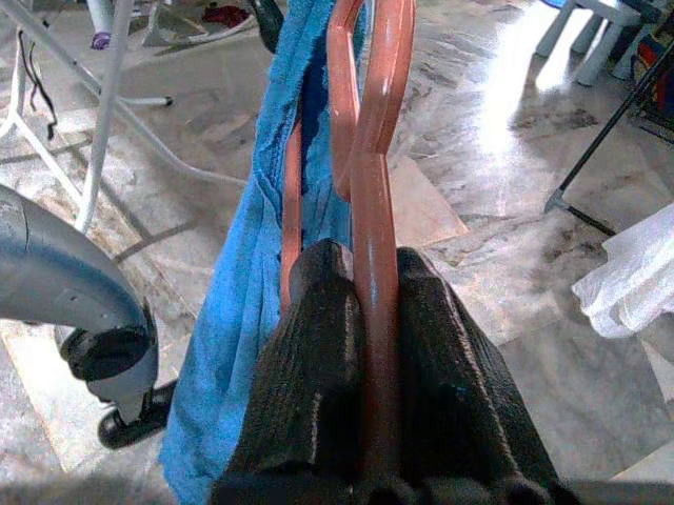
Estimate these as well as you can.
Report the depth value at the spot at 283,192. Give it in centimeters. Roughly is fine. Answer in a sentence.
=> Looking through the camera, the spot at 283,192 is about 14 centimeters away.
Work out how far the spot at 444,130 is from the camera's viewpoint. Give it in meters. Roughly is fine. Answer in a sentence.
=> The estimated depth of the spot at 444,130 from the camera is 1.39 meters.
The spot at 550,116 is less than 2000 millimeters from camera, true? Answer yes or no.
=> yes
